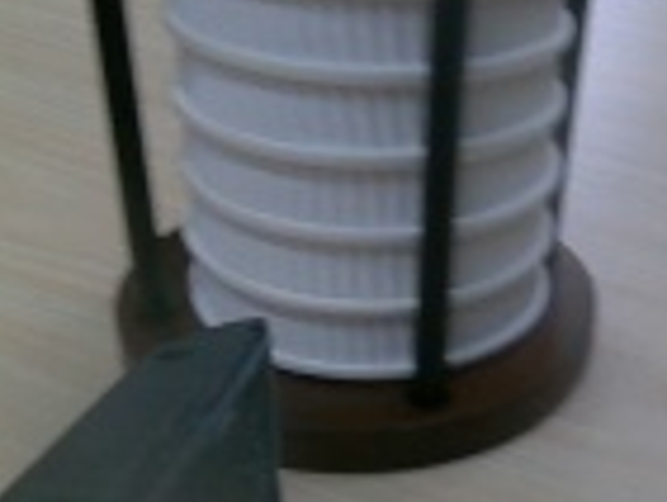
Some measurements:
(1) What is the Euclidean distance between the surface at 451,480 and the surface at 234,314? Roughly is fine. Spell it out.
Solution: fifty-five millimetres
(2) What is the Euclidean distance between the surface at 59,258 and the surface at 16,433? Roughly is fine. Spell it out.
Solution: seventy-one millimetres
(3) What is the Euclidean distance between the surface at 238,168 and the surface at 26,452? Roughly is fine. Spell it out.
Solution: sixty-nine millimetres
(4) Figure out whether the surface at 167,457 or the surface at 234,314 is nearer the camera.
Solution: the surface at 167,457
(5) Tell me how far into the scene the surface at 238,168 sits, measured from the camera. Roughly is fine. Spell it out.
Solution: one hundred ninety-six millimetres
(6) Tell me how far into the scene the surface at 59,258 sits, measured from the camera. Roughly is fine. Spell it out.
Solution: two hundred seventy-eight millimetres
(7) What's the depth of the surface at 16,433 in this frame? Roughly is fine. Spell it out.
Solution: two hundred sixteen millimetres
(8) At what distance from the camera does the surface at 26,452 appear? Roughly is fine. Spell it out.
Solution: two hundred ten millimetres
